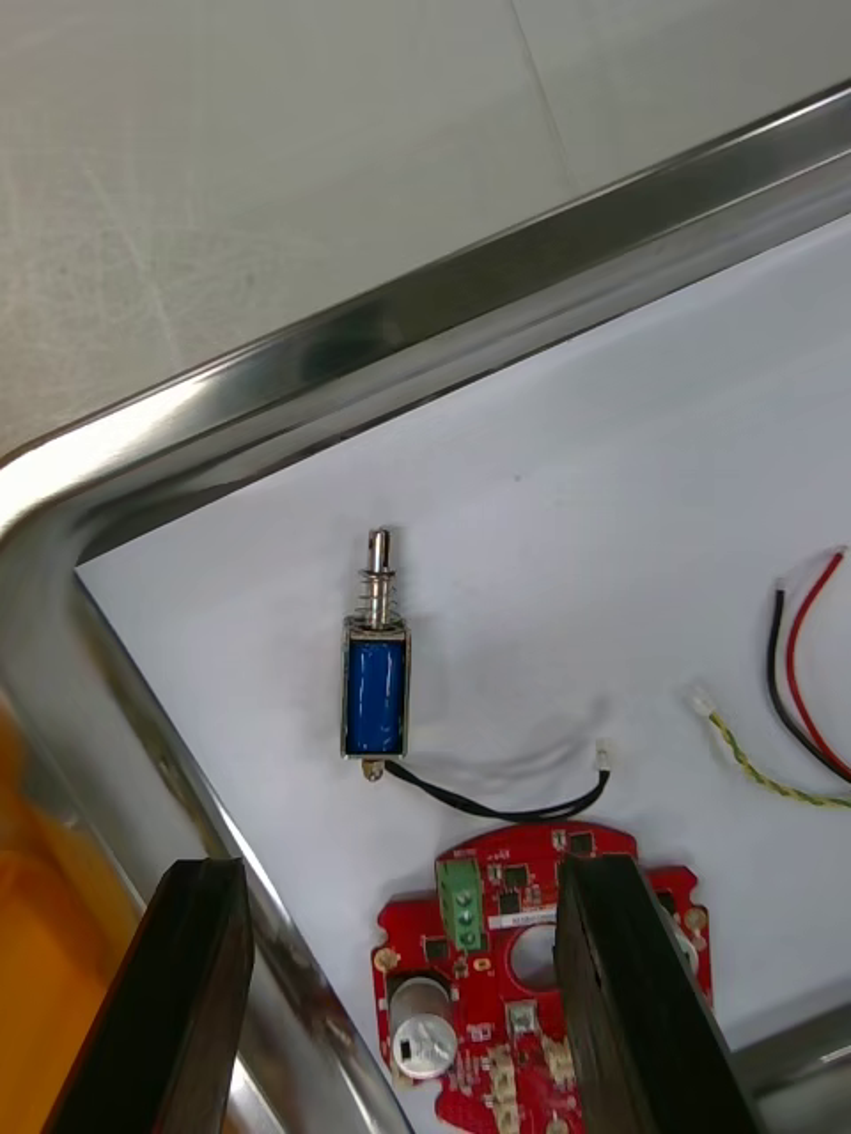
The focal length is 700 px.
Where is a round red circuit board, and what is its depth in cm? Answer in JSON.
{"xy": [513, 1056], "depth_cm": 18.4}
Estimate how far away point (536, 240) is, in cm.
12.4
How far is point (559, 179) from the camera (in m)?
0.151
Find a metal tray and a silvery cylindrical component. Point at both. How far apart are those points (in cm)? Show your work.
Metal tray: pixel (89, 727), depth: about 15.2 cm
Silvery cylindrical component: pixel (421, 1017), depth: about 16.7 cm
Gap across the image: about 10.4 cm
Depth gap = 16.7 - 15.2 = 1.5 cm
Total distance = sqrt(gap across the image^2 + depth gap^2) = sqrt(10.4^2 + 1.5^2) = 10.5 cm
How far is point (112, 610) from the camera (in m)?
0.161
